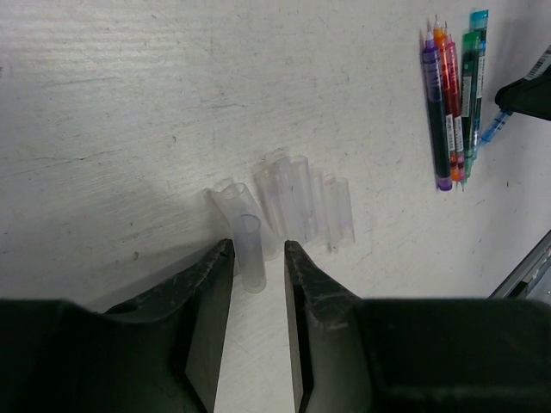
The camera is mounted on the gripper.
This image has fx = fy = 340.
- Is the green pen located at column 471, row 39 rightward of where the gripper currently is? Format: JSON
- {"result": true}
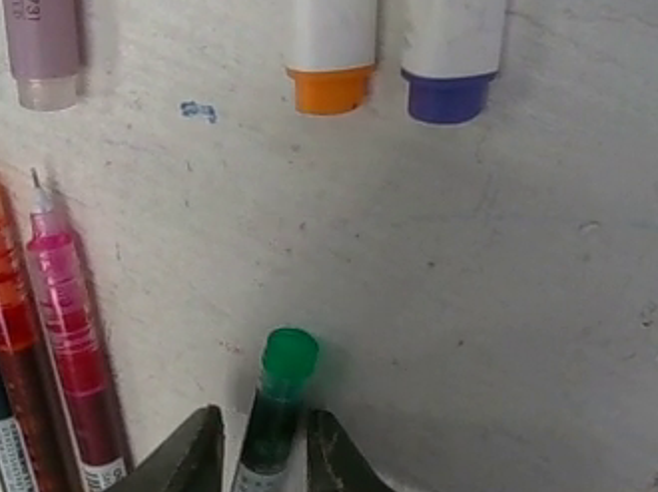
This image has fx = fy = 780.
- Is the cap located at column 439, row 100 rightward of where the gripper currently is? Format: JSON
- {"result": true}
